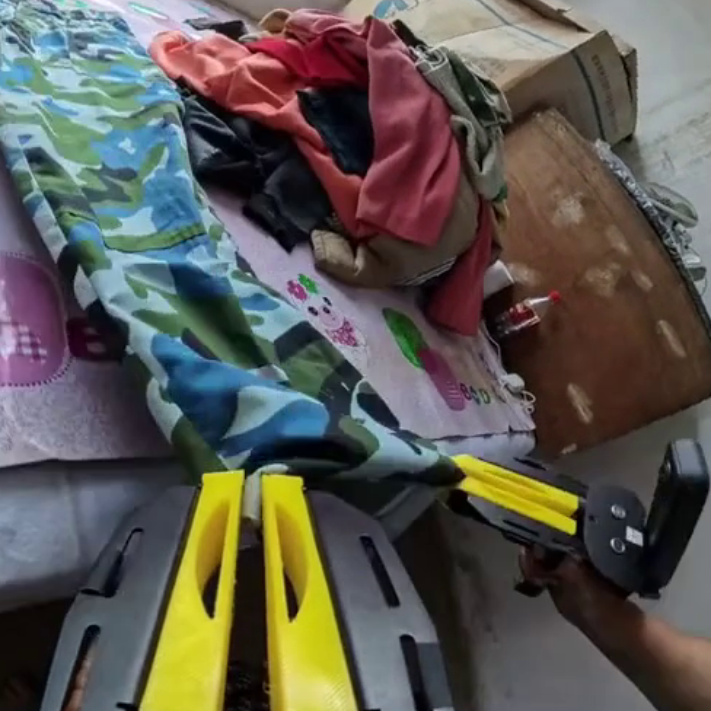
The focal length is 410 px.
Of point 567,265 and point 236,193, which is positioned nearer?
point 236,193

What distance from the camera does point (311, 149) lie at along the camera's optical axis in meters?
0.653

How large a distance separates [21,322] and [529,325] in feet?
4.365

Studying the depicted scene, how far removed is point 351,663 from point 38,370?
0.257 meters

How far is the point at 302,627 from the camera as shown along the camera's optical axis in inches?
2.59

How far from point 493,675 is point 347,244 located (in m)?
2.249

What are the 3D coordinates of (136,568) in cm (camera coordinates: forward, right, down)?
(6.9, -4.5, 4.4)

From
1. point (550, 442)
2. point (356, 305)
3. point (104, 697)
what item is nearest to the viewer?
point (104, 697)

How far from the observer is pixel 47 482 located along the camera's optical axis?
0.590 ft

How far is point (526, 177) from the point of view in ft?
4.384

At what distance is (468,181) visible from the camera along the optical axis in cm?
75.1

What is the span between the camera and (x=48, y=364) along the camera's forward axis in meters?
0.219

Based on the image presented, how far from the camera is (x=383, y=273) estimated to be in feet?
2.438

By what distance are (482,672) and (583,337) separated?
70.13 inches

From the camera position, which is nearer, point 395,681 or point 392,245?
point 395,681

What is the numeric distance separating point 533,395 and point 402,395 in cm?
86.1

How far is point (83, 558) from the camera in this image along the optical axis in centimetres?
18.1

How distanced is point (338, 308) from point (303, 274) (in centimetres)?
6.8

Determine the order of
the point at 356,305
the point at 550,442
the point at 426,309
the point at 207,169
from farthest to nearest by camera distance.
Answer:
the point at 550,442, the point at 426,309, the point at 356,305, the point at 207,169

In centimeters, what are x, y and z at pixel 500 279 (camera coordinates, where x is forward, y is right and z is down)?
(134.2, 46.9, -26.0)

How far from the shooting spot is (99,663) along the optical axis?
0.151 ft

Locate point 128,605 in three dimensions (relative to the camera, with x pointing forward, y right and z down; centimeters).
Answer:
(5.9, -4.2, 4.7)

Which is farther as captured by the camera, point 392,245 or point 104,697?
point 392,245
